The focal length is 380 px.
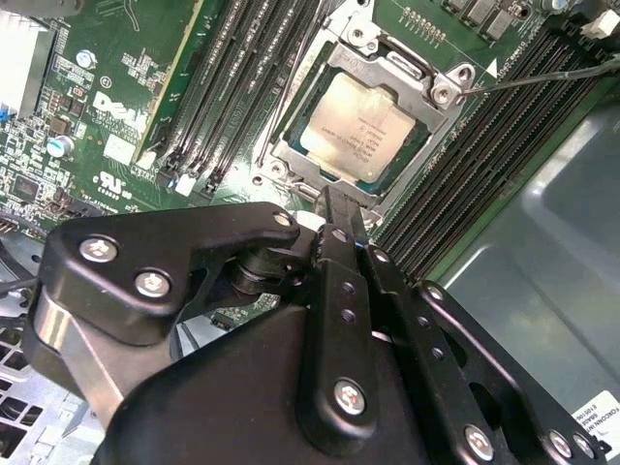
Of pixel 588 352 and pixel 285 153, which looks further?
pixel 285 153

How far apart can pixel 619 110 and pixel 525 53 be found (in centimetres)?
5.3

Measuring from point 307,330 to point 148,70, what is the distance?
0.501 feet

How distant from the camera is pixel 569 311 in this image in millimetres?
148

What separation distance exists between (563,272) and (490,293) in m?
0.037

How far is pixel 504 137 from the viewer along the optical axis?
188 millimetres

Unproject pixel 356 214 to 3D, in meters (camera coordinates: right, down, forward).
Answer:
(0.019, -0.006, 0.153)

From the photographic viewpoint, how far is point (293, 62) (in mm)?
172

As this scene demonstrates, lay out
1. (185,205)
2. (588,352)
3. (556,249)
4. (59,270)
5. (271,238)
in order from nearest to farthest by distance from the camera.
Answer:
(59,270) → (271,238) → (588,352) → (556,249) → (185,205)

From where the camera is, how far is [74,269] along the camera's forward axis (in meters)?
0.063

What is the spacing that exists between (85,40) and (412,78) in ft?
0.479

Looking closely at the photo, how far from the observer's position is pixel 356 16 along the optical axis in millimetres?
163

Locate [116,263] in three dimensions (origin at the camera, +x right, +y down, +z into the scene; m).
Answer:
(-0.034, 0.006, 0.068)

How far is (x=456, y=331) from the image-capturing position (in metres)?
0.108

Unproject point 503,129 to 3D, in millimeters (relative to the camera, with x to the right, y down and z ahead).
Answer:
(94, -49, 185)

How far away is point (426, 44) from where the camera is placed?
16.9 centimetres

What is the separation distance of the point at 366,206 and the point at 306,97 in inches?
2.50

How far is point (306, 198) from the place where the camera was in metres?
0.198

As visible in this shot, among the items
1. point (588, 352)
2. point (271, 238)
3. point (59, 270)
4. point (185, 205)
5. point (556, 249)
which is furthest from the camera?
point (185, 205)

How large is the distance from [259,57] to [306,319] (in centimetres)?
13.1

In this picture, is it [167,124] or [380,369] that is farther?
[167,124]

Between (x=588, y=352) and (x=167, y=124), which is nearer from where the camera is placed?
(x=588, y=352)

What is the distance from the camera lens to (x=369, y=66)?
0.542ft
